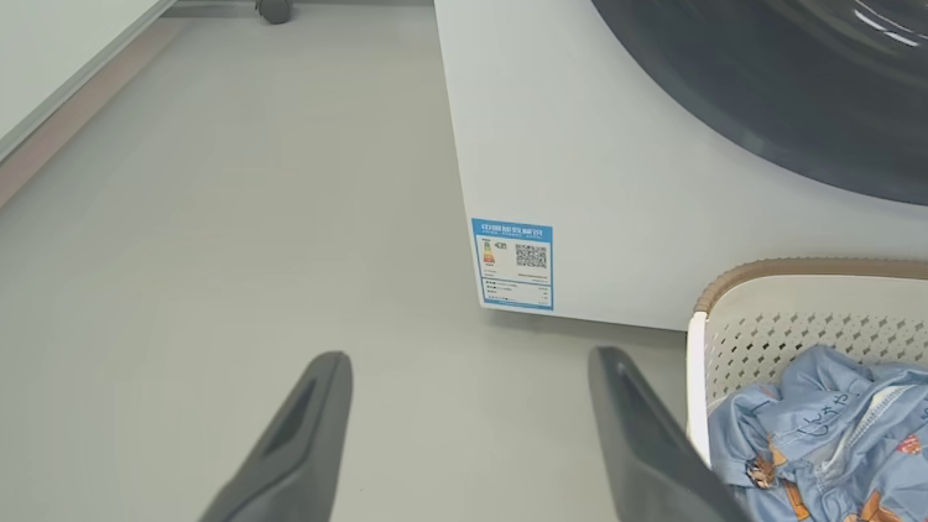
Query: Would the left arm have the shorter reach to the washing machine at pixel column 830, row 41, if arms stood at the photo's left and right edges?
Result: No.
Query: If the washing machine at pixel column 830, row 41 were slid straight up to the top edge of the photo, would it still be in the right half?
Result: Yes.
Query: Which way must the camera pan, left or right, for the garment at pixel column 885, row 462 to arrive at the middle of the frame?
Result: Right.
